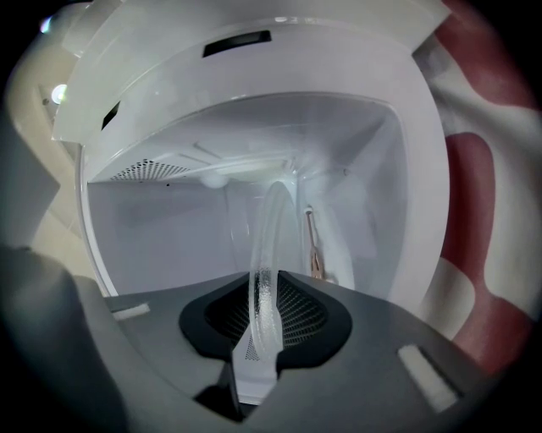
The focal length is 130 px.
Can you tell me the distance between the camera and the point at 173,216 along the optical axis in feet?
0.439

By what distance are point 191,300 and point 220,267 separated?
0.217 meters

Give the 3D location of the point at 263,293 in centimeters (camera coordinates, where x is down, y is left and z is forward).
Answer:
(6.6, 0.6, 9.7)

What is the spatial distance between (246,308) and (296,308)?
4.0cm

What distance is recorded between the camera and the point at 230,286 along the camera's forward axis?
0.258 feet

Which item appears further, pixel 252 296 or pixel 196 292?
pixel 252 296

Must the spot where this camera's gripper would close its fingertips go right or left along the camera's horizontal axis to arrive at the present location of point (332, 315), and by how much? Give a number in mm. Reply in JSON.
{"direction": "right", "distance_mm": 38}

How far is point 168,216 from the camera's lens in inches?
4.92

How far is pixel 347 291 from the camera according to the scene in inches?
2.67

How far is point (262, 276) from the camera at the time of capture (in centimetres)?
9.9

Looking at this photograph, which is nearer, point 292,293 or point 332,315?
point 332,315

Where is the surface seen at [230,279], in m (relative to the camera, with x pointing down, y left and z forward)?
(0.050, 0.031, 0.089)

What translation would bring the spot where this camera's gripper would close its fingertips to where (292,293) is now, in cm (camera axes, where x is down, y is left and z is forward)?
(0.5, -2.3, -2.4)

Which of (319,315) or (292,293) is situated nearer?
(319,315)

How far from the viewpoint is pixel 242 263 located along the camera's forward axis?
30.1 centimetres

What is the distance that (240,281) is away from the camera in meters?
0.089

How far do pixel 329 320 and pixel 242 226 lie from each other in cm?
26.2

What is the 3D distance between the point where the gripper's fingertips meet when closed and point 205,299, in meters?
0.057

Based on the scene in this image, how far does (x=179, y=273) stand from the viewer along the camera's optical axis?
134 mm

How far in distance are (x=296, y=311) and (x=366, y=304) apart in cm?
4.7

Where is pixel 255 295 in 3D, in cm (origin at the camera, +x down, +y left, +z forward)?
(6.9, 1.3, 9.6)

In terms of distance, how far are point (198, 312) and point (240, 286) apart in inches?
1.46

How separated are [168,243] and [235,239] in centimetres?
17.7

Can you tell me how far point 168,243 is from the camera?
0.404 feet
